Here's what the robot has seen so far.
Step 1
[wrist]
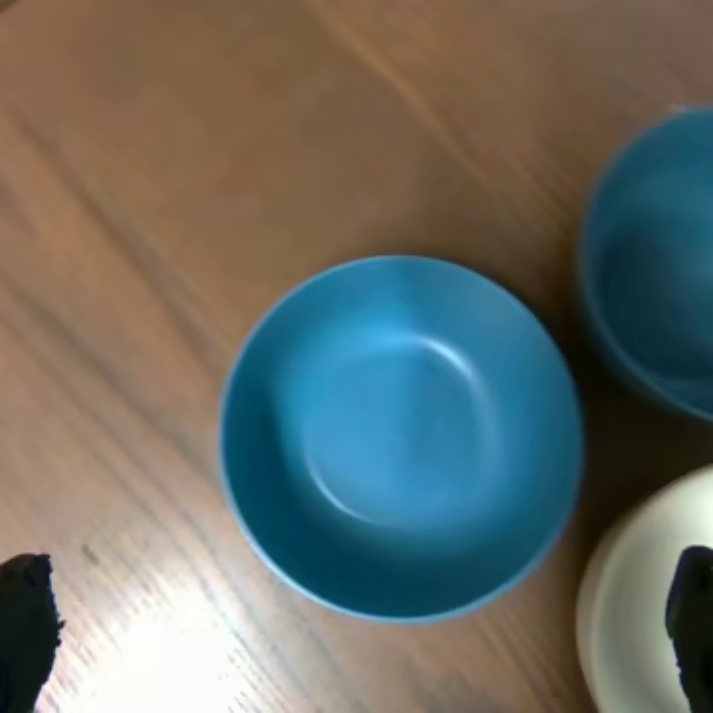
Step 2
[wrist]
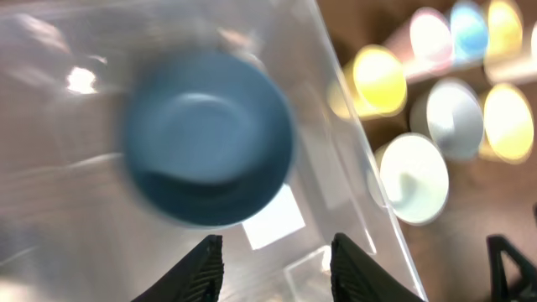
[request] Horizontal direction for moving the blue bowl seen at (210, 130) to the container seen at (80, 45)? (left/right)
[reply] left
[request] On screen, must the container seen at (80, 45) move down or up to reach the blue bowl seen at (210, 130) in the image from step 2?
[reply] down
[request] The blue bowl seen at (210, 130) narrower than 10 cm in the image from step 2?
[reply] No.
